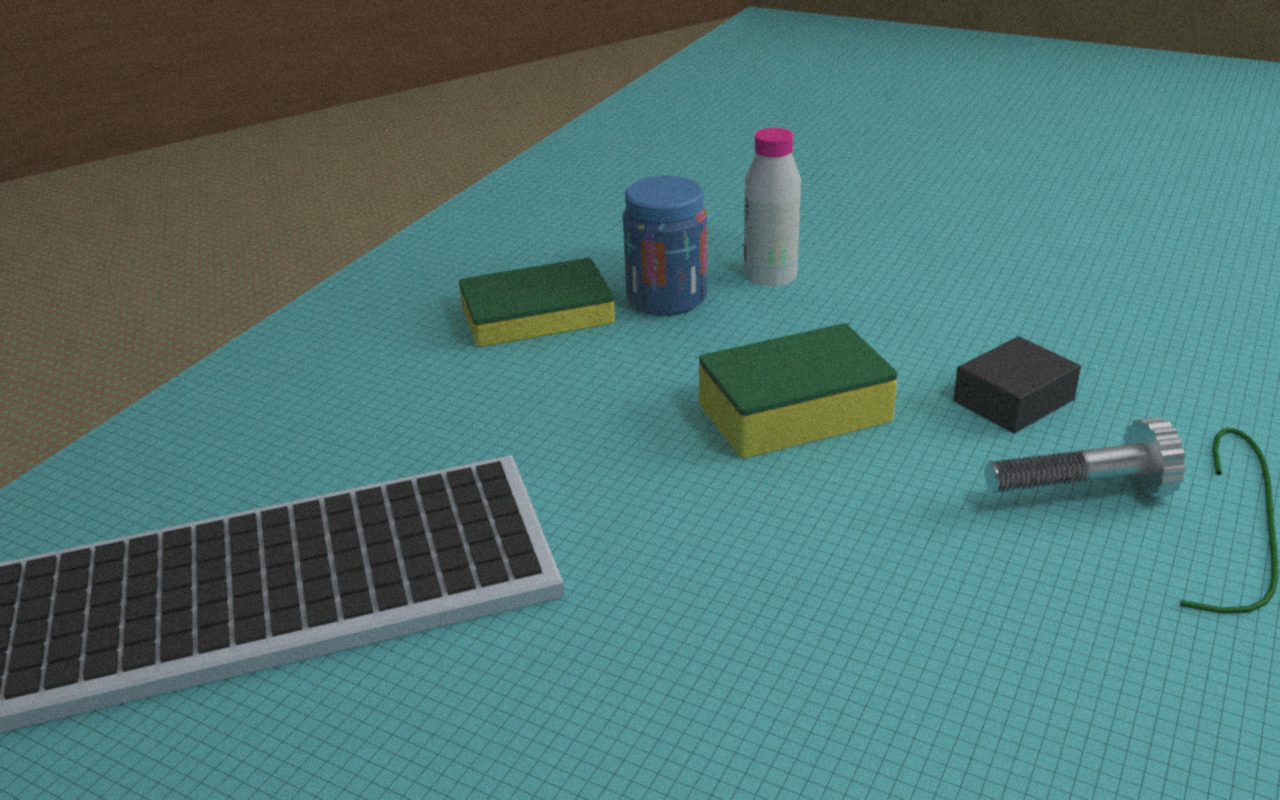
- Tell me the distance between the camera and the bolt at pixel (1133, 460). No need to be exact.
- 0.72 meters
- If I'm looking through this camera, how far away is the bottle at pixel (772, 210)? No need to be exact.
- 0.95 meters
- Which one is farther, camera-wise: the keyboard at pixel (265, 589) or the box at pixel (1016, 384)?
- the box
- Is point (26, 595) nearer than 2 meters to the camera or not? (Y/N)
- Y
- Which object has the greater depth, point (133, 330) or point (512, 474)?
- point (133, 330)
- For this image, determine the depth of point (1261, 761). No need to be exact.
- 0.57 meters
